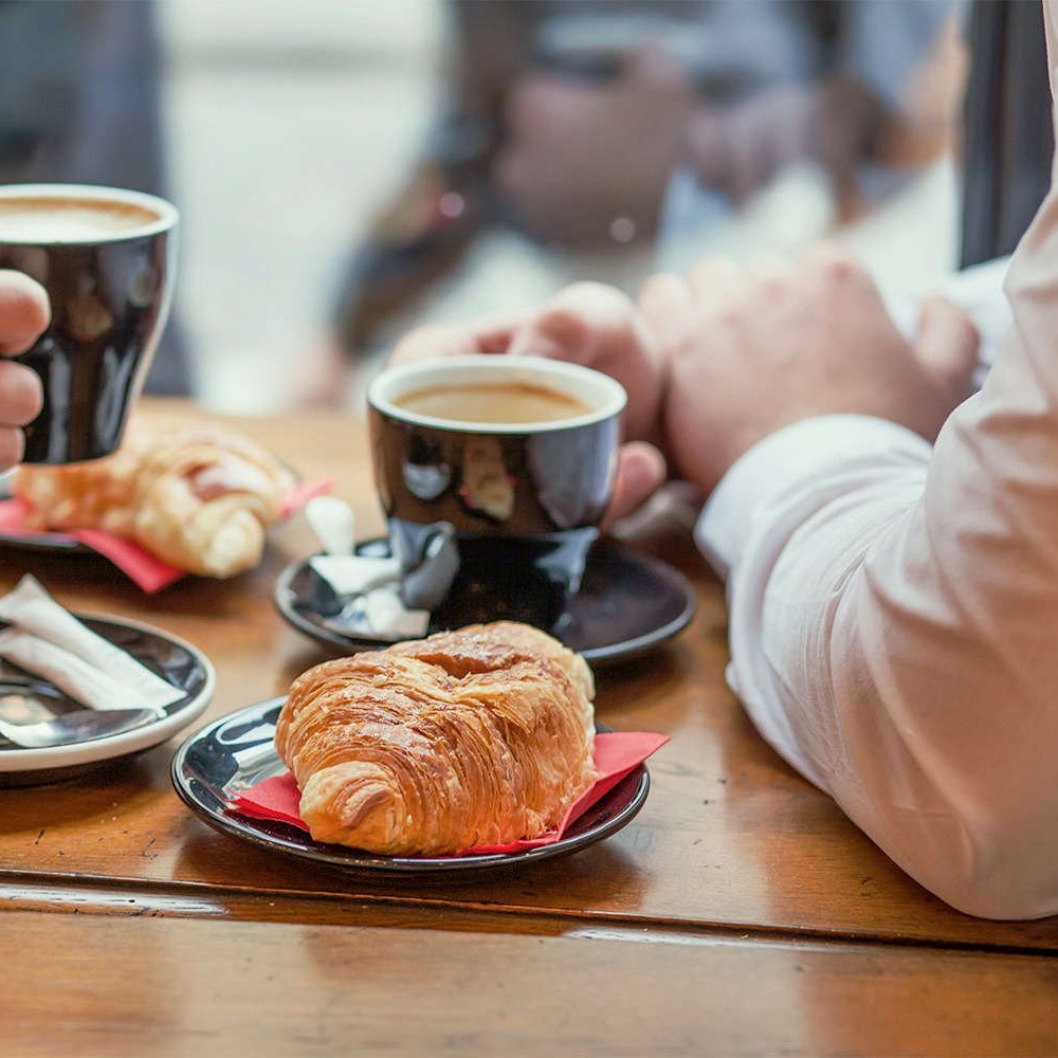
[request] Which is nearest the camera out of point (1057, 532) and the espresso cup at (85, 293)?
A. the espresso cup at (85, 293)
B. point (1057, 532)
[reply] B
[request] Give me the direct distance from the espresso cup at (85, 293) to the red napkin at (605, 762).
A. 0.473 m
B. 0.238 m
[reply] B
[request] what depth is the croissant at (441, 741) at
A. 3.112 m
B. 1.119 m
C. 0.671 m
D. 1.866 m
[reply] C
